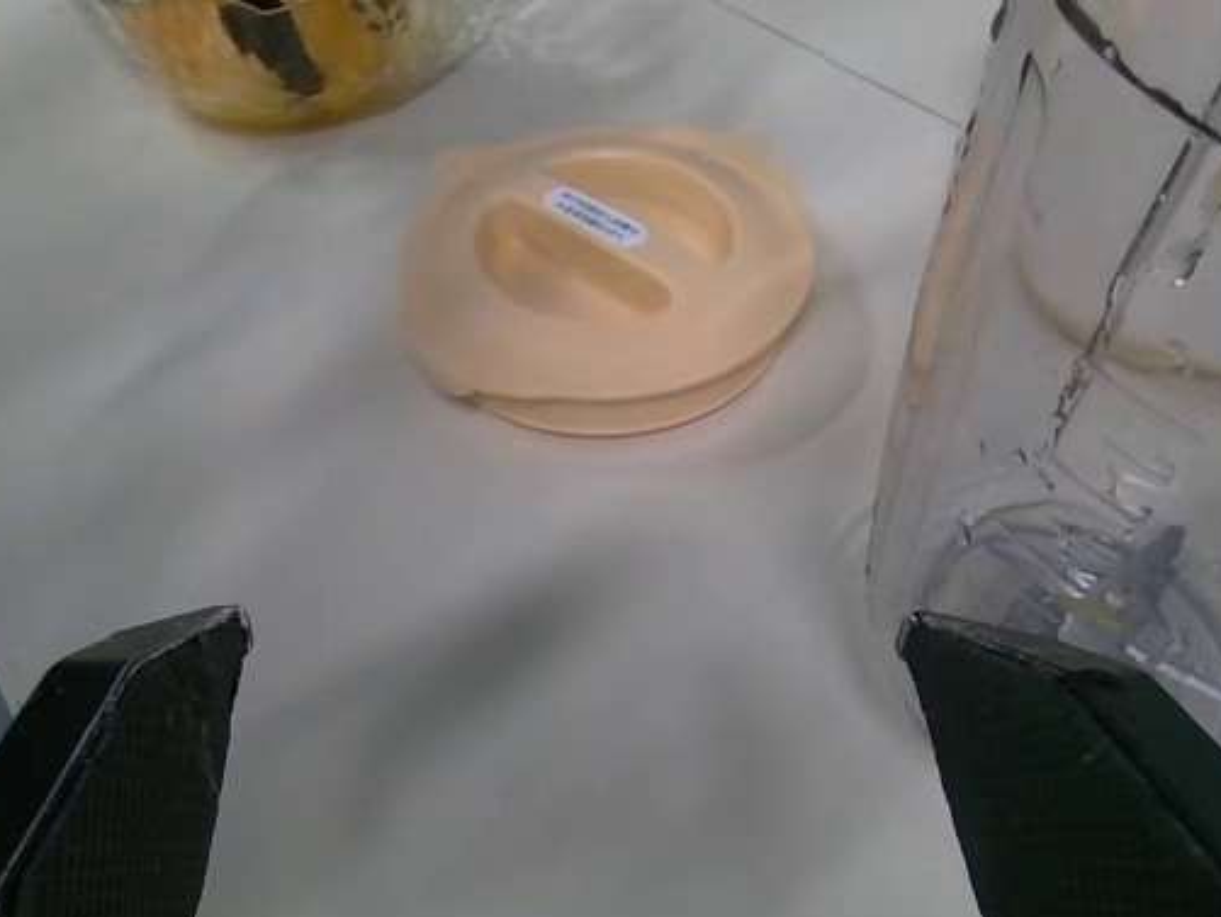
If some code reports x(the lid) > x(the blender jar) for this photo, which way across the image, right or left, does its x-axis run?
right
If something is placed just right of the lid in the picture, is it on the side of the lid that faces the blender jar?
no
